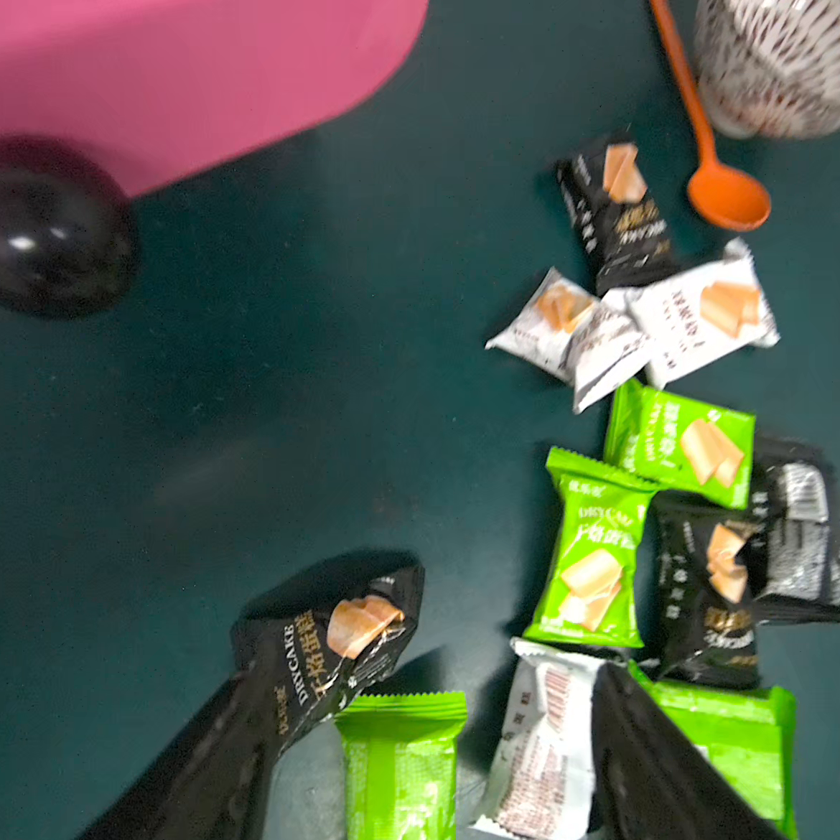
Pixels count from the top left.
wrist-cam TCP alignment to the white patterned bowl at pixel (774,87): 16 cm to the right, 12 cm up
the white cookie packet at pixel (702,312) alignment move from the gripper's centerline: 13 cm to the right, 2 cm up
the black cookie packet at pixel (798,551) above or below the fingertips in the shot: above
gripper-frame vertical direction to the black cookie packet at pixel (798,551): down
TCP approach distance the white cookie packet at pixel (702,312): 18 cm
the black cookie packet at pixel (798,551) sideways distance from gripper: 16 cm to the right
